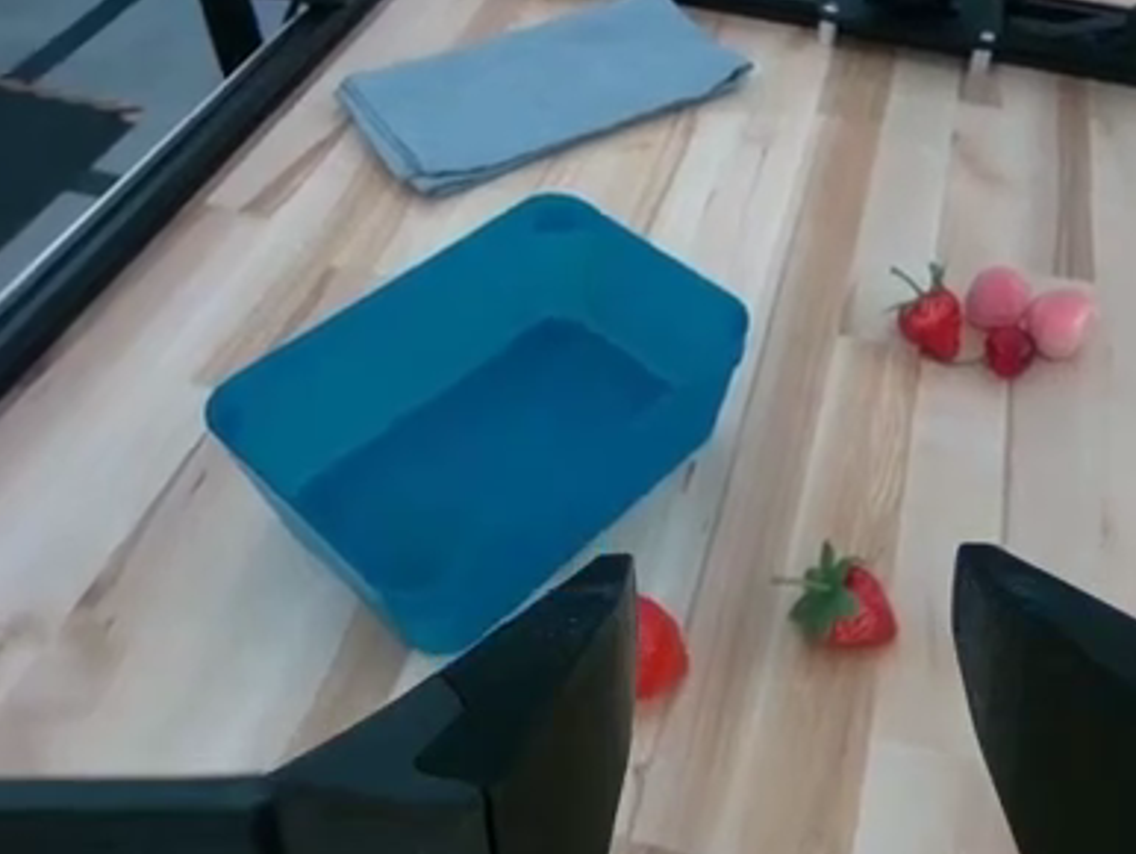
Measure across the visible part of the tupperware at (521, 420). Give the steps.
Actual size ≈ 13.5 cm
Opposite edges: (395, 276), (611, 522)
Size in the image = √((611 - 395)² + (522 - 276)²) = 327 px
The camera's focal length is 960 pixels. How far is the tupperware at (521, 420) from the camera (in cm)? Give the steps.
Distance = focal length · actual size / size in the image = 960 · 13.5 / 327 = 39.6 cm
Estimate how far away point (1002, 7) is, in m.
0.656
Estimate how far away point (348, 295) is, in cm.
48.0
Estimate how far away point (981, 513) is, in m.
0.420
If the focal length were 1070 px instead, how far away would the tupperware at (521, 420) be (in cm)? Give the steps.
Distance = focal length · actual size / size in the image = 1070 · 13.5 / 327 = 44.2 cm
